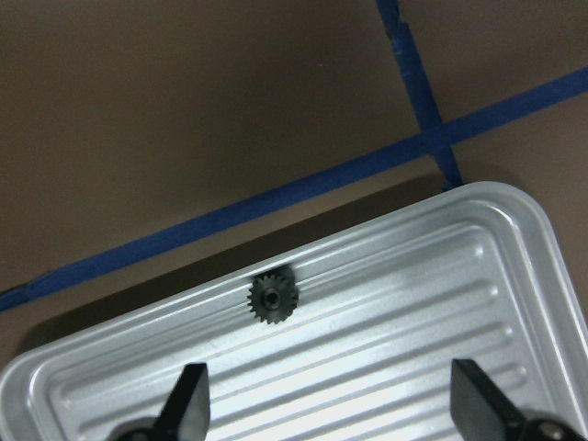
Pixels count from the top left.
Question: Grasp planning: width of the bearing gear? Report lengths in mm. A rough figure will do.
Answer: 22 millimeters

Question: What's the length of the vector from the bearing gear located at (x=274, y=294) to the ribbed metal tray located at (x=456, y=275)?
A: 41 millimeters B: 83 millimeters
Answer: B

